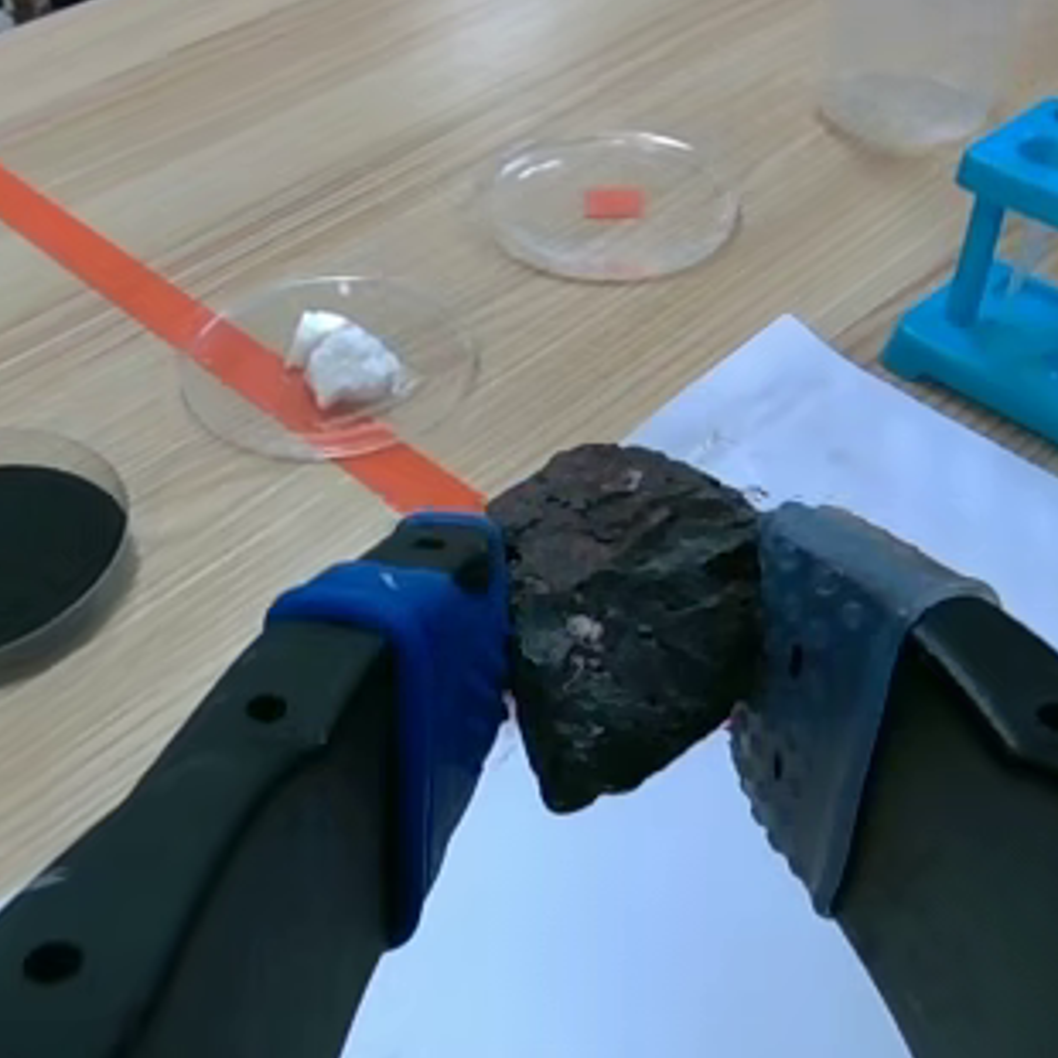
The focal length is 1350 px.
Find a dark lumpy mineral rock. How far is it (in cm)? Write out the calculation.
Location: (636, 551)
Opposite edges: (614, 449), (656, 770)
Span in the image = sqrt((656 - 614)**2 + (770 - 449)**2) = 324 px
True span ~ 3.4 cm
Distance = focal length * true span / span in the image = 1350 * 3.4 / 324 = 14.2 cm
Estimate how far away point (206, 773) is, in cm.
9.1
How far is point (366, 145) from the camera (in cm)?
51.4
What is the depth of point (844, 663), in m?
0.117
